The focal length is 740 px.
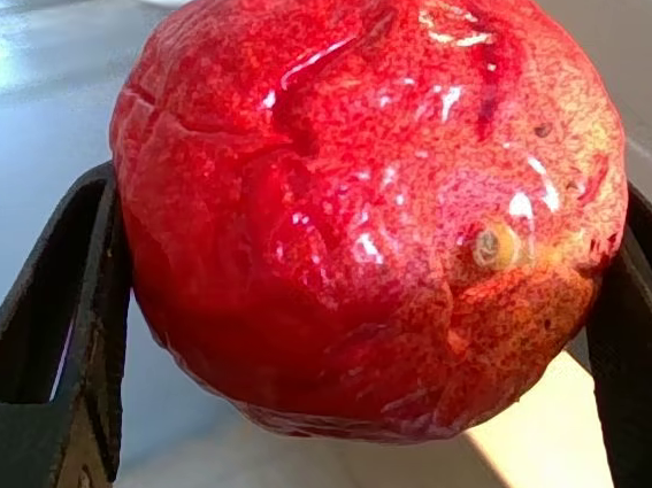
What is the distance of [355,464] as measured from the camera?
3.921ft

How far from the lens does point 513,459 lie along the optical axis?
1.241 metres

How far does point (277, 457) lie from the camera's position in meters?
1.181

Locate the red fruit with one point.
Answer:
(368,186)

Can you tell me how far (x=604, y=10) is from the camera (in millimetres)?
262

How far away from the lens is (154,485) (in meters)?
1.126

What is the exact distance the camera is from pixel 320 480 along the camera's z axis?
3.841ft

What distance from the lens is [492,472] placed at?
1223 millimetres
